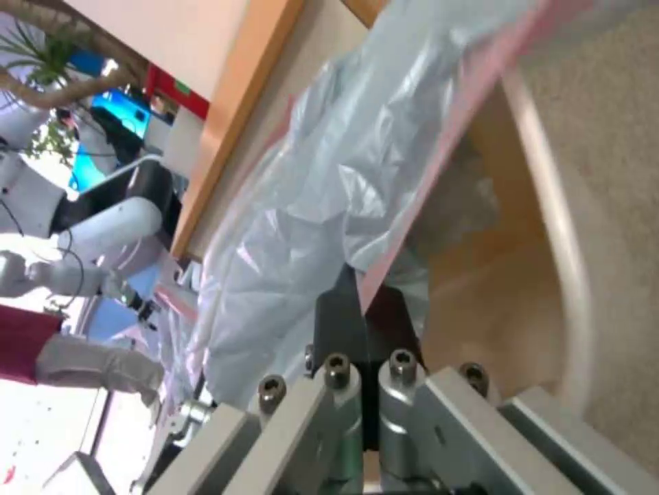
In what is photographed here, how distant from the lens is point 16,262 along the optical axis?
114.1 cm

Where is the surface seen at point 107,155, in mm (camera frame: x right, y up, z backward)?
(-1094, 330, -1616)

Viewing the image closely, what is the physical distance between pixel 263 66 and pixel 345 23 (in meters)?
0.091

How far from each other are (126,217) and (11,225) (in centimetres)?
42.3

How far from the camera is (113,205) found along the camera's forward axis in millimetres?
1388

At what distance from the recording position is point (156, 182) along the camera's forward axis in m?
1.452

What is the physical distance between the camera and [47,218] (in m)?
1.356

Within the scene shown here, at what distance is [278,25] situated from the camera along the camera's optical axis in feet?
1.060

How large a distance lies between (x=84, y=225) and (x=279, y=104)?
132.1 centimetres

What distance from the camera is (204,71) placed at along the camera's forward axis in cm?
73.1

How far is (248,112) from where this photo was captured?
382mm

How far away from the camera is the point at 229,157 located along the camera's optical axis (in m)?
0.423

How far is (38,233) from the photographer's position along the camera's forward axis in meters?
1.333

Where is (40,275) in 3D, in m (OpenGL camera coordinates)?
(-1.063, -0.081, -1.202)

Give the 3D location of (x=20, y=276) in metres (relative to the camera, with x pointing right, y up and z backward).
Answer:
(-1.086, -0.080, -1.152)
